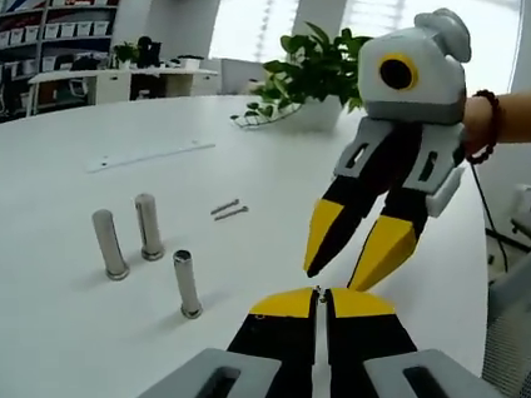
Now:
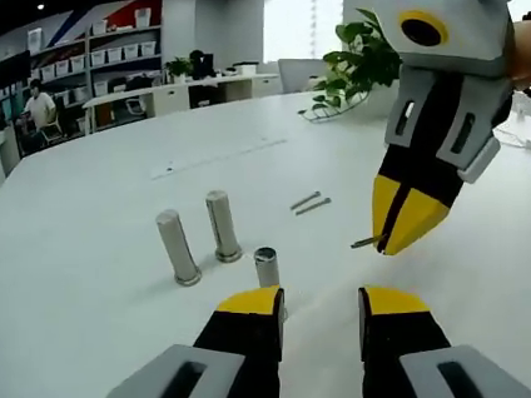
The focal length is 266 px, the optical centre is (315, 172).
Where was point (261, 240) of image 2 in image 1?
[180, 242]
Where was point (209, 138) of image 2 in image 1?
[144, 134]
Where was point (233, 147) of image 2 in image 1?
[165, 146]
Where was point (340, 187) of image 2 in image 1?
[259, 196]
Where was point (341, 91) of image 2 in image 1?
[275, 101]
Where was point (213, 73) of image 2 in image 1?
[158, 62]
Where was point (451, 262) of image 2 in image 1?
hidden
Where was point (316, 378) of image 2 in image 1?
hidden
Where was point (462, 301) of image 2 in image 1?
hidden
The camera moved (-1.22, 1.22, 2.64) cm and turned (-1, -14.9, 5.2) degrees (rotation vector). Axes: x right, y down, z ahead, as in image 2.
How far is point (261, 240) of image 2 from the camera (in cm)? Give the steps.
In image 1: (180, 242)
Lens distortion: too large to triangulate
Depth ≈ 25.9 cm
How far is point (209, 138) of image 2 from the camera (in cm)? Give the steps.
In image 1: (144, 134)
Lens distortion: too large to triangulate
Depth ≈ 58.8 cm
